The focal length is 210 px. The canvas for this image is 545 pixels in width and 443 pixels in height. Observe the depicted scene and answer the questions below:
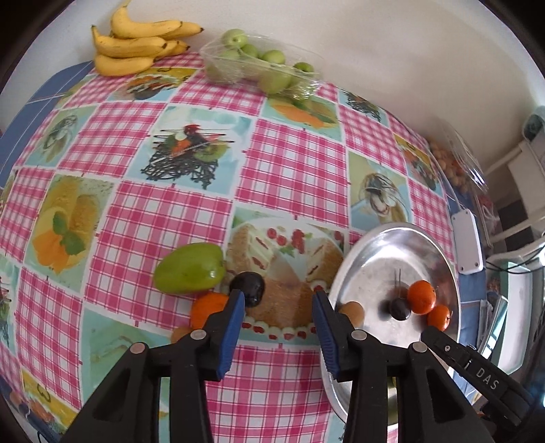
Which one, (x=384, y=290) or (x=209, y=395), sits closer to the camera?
(x=209, y=395)

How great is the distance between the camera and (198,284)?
0.456 ft

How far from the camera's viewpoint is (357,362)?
6.4 centimetres

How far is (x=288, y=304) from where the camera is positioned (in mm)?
178

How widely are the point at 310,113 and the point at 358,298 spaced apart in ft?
0.844

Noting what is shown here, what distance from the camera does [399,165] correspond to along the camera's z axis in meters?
0.288

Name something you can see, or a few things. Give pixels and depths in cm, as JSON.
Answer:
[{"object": "orange", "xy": [206, 307], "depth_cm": 13.2}, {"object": "dark plum", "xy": [250, 289], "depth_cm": 15.3}, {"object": "tabletop", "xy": [143, 211], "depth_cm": 16.6}, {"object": "green mango", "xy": [189, 268], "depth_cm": 13.5}]

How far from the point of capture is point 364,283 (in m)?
0.205

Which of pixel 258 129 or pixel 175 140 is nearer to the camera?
pixel 175 140

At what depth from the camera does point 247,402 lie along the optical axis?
14.0cm

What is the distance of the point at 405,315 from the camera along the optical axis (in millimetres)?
184

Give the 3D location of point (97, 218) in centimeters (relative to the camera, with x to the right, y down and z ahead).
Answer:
(-17.5, -2.1, 14.9)

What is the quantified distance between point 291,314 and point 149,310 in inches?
4.85

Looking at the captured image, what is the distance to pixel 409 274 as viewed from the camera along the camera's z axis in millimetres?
226

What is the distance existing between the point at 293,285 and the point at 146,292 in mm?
130

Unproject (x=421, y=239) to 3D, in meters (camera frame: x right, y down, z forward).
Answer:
(0.178, -0.001, 0.213)

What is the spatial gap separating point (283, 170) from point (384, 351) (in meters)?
0.199
